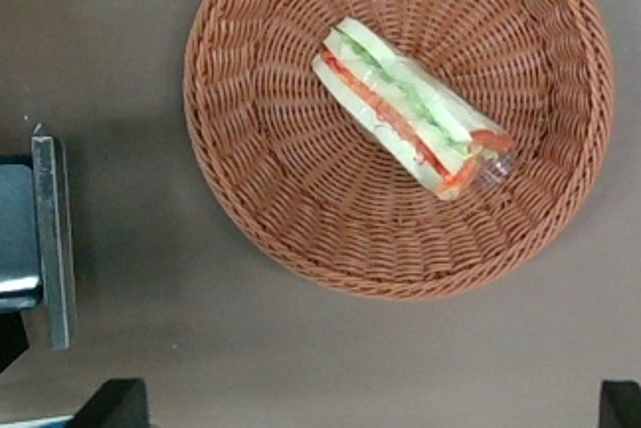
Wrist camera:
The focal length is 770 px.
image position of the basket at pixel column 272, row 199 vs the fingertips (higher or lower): higher
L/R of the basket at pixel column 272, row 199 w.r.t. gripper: left
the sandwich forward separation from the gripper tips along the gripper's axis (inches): 12.7
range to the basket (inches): 22.4
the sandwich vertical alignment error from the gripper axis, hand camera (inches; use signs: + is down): -0.9
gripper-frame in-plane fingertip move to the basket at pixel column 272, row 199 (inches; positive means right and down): [-4.2, 2.1]
